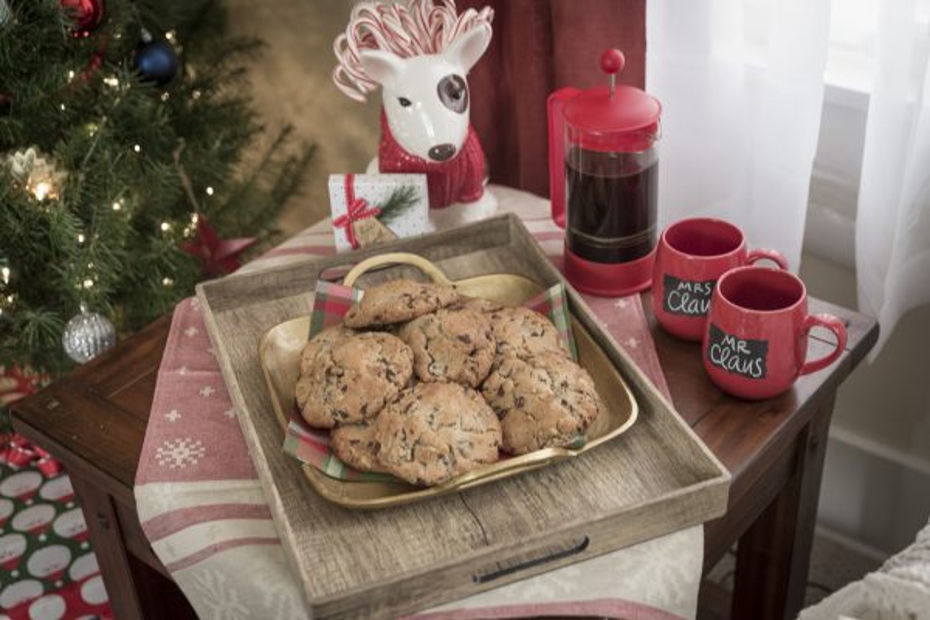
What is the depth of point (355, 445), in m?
0.900
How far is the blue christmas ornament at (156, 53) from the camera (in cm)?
155.8
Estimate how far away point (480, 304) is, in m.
1.040
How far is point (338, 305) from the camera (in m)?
1.069
